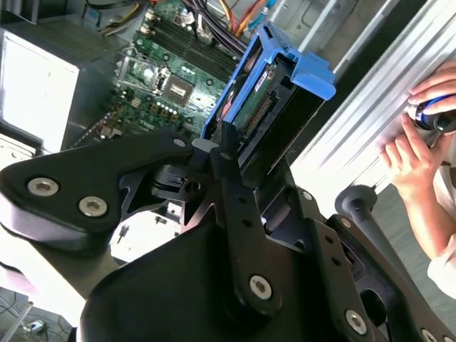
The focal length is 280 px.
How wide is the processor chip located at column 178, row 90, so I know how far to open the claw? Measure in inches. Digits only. 1.6
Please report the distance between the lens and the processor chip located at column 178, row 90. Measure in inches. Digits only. 17.8
